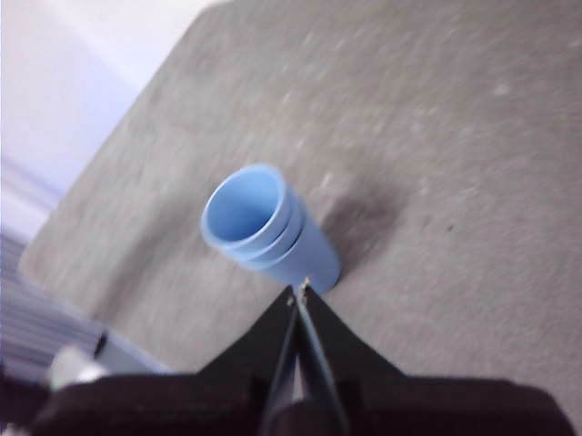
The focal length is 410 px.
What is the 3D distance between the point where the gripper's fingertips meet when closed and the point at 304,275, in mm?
242

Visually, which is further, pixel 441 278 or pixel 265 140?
pixel 265 140

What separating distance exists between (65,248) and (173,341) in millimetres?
365

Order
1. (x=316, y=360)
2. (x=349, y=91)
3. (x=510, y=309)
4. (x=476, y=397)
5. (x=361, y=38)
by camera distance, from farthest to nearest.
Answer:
(x=361, y=38), (x=349, y=91), (x=510, y=309), (x=316, y=360), (x=476, y=397)

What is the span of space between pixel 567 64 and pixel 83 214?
2.565 ft

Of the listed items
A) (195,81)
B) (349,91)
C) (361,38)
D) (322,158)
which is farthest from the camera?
(195,81)

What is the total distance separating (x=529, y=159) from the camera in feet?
1.32

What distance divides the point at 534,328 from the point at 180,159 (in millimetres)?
578

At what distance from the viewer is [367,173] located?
49.4 cm

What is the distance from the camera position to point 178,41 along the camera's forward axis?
0.99 meters

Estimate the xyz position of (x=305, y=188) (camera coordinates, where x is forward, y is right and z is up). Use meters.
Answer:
(0.531, 0.009, 0.037)

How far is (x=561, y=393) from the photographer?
0.30m

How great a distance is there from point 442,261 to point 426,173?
108mm

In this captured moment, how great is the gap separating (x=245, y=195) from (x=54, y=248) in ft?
1.83

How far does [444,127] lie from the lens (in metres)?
0.47

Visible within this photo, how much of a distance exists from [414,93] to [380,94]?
4.7 cm

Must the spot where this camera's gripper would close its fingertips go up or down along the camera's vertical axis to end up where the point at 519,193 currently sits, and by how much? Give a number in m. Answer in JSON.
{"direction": "up", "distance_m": 0.048}

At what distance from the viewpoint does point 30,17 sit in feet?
3.25

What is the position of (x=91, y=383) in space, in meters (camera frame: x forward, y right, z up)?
(0.056, -0.028, -0.023)

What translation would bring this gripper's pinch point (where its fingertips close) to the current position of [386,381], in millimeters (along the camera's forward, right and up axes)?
(-76, 12, 3)

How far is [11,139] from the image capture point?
1234mm

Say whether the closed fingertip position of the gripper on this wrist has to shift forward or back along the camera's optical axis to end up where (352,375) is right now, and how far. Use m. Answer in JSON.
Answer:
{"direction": "back", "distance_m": 0.055}

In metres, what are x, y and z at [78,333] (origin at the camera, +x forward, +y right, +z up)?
(1.565, -0.833, -0.446)

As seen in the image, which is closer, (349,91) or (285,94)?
(349,91)

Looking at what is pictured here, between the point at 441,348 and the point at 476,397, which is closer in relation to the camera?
the point at 476,397

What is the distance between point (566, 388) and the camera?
30.0cm

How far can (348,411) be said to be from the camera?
68 millimetres
